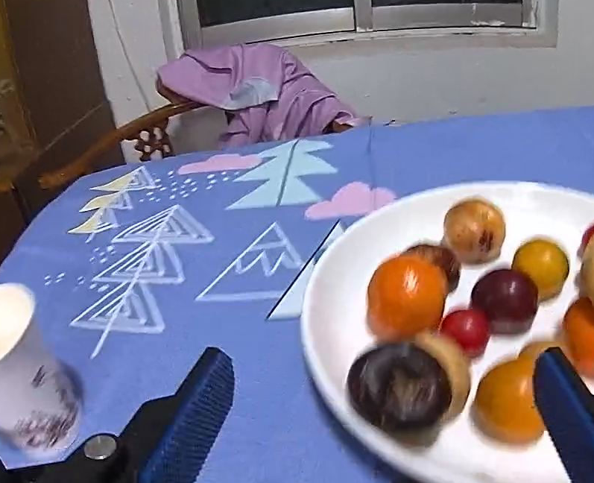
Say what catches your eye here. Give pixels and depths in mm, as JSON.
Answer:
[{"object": "paper cup", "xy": [1, 364], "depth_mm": 184}, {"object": "dark fruit", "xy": [400, 396], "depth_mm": 171}, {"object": "blue tablecloth", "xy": [255, 461], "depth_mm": 212}]

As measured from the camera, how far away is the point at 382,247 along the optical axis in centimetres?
31.0

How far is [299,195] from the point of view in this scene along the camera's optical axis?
42.1 cm

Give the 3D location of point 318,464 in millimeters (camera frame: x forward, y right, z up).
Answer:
(205, 7, -108)

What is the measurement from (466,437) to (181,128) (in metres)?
1.256

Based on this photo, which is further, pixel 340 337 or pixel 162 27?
pixel 162 27

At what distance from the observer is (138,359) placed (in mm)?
286

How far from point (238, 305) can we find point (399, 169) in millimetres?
213

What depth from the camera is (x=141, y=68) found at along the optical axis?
49.67 inches

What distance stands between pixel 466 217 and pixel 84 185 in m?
0.457

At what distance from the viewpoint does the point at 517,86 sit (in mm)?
1219

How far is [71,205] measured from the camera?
1.618ft

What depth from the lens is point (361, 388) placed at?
175 millimetres

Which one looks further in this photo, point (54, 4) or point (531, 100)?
point (531, 100)

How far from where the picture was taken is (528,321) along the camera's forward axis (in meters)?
0.226

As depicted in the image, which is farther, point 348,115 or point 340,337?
point 348,115

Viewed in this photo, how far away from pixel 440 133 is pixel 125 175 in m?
0.376

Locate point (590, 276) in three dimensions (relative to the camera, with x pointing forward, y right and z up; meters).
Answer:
(0.183, 0.136, -0.017)
